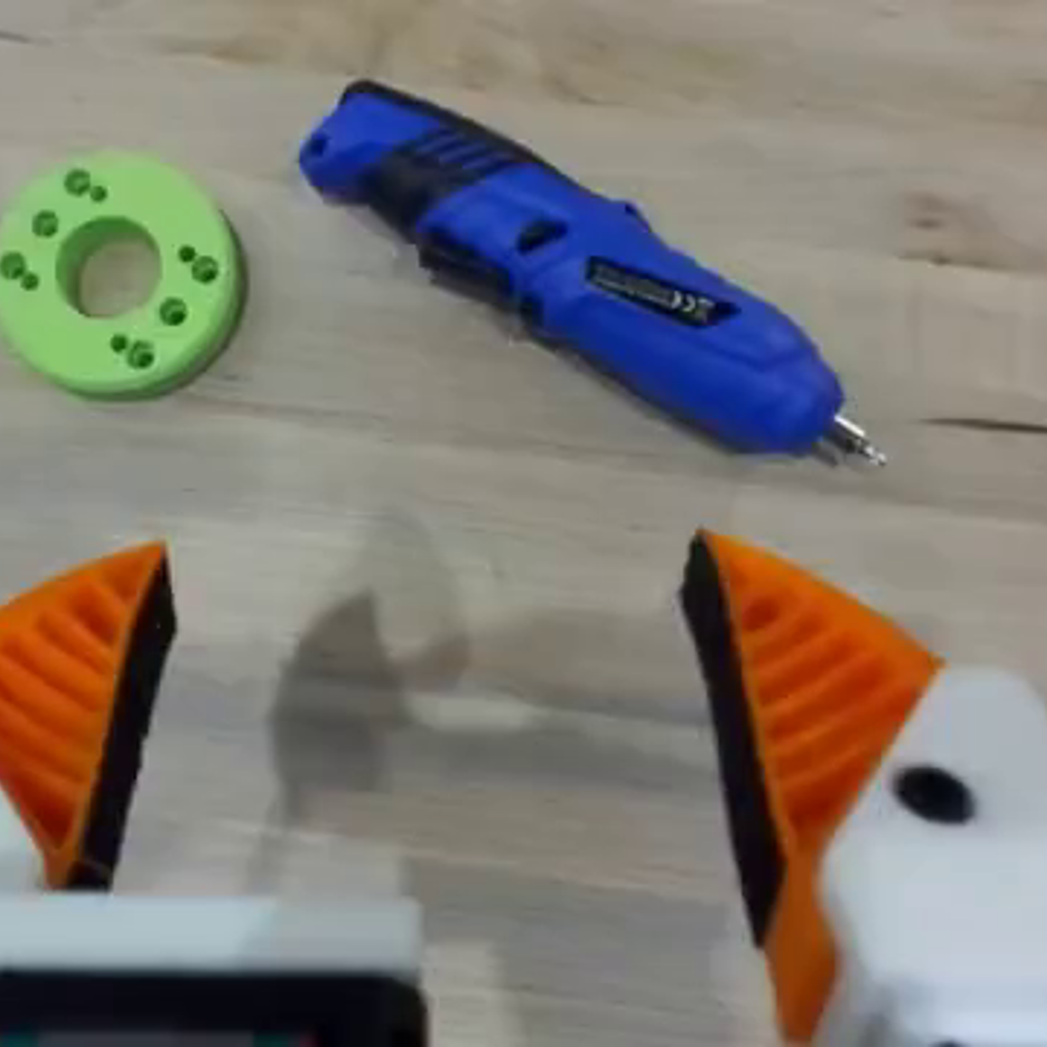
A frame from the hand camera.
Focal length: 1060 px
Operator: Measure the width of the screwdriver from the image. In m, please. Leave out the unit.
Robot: 0.050
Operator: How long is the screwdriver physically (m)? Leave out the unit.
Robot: 0.231
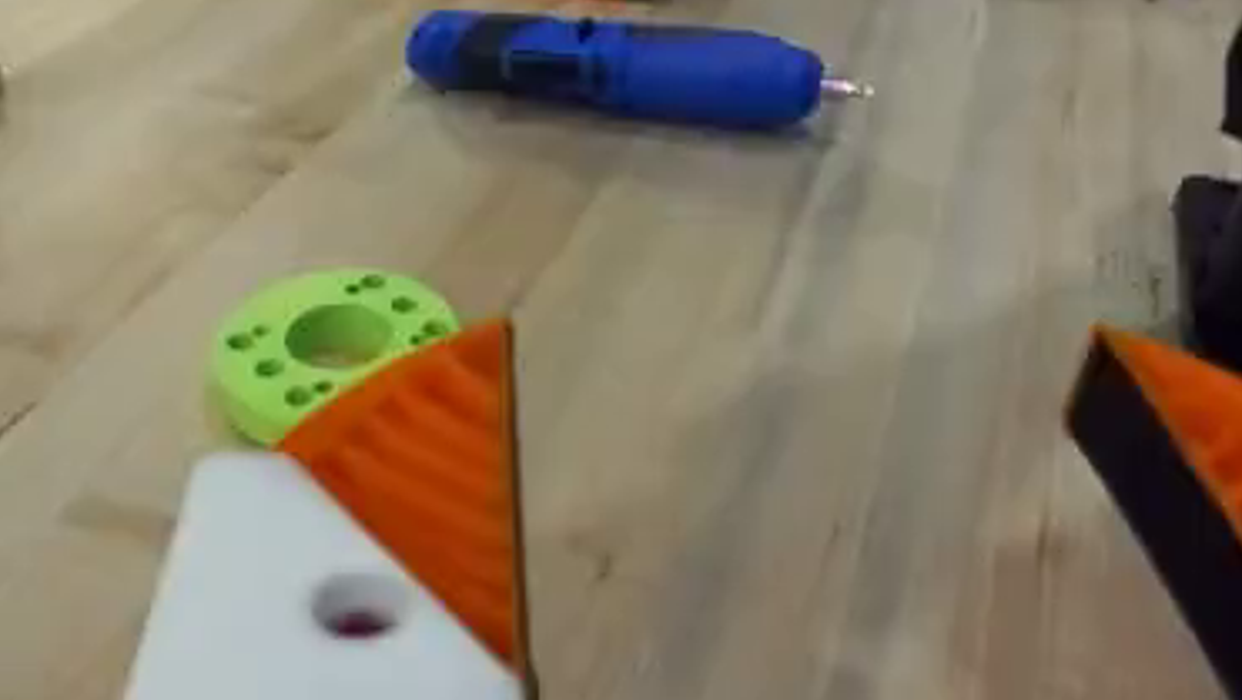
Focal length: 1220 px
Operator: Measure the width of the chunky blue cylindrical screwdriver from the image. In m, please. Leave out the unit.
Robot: 0.043
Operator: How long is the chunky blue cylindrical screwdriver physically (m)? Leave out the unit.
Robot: 0.229
